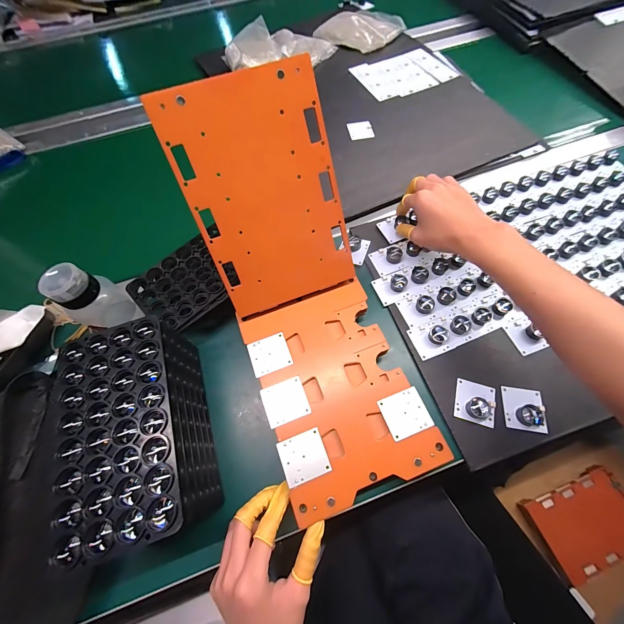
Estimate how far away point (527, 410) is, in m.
0.321
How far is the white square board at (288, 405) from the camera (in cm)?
31.8
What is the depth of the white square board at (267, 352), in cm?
34.2
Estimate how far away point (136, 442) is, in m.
0.244
